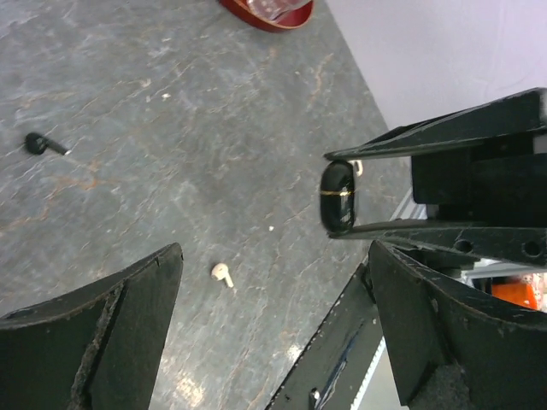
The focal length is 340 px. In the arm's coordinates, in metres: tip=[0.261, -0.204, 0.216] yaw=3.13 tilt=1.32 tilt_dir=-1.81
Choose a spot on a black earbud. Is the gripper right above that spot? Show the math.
Black earbud: pixel (37, 143)
Spot straight below the gripper: (124, 290)
Error right in the picture ≈ -0.090 m
Error up in the picture ≈ 0.110 m
Picture right, in the arm's axes = (cos(yaw), sin(yaw)) = (cos(3.13), sin(3.13)) = (-1.000, 0.012)
Picture up, in the arm's axes = (-sin(yaw), cos(yaw)) = (-0.012, -1.000)
Move = error right × picture right + error up × picture up = -0.090 × (-1.000, 0.012) + 0.110 × (-0.012, -1.000) = (0.089, -0.111) m
New position = tip + move = (0.261, -0.204) + (0.089, -0.111) = (0.350, -0.315) m
Distance to move = √(0.089² + (-0.111)²) = 0.142 m
Lined up (within 0.02 m)? 0.142 ≥ 0.02, so no
